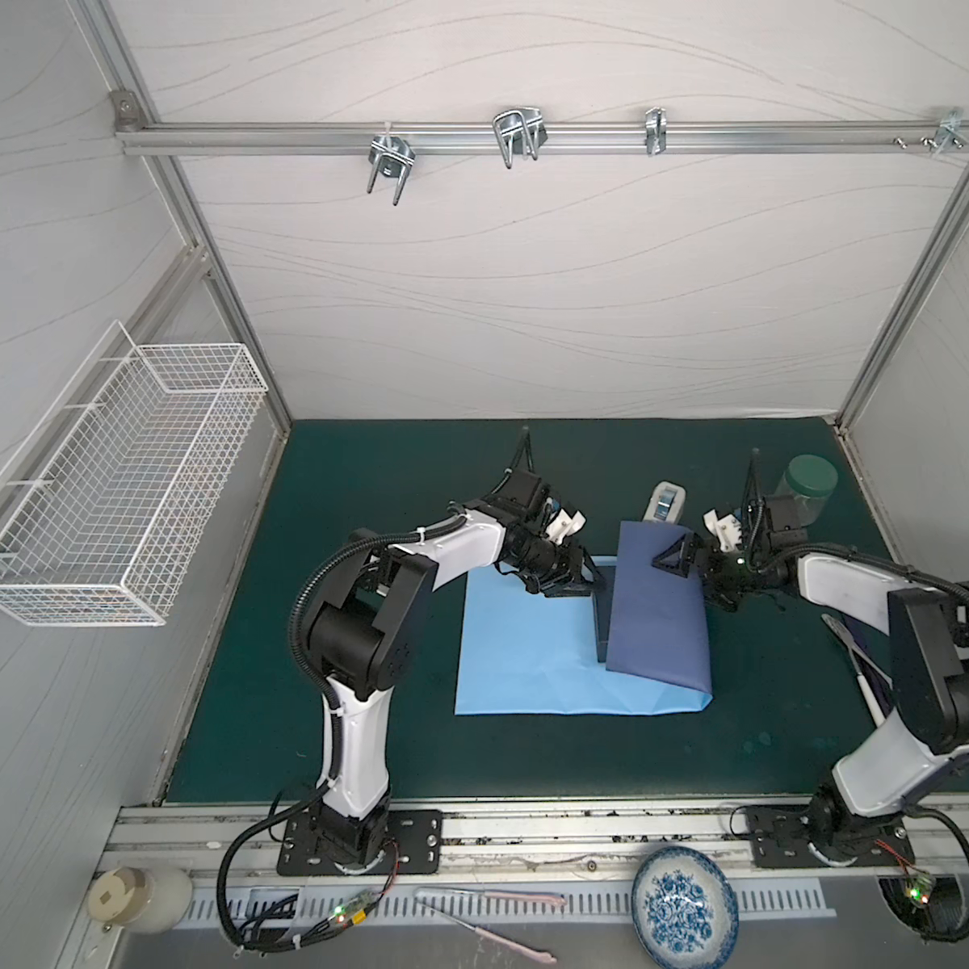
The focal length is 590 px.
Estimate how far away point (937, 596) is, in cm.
53.4
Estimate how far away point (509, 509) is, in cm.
82.3
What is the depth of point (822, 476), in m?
1.02
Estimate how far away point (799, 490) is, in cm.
101.6
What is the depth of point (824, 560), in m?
0.67
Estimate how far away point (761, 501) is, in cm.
79.4
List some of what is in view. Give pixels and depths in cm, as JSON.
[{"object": "dark navy gift box", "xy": [602, 596], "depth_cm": 91.3}, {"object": "green lid clear jar", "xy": [810, 480], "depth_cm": 100.9}]
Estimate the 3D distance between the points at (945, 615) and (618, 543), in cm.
49.8
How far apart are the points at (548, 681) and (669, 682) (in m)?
0.18
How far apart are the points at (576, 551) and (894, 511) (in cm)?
70.6
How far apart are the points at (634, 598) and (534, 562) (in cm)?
17.4
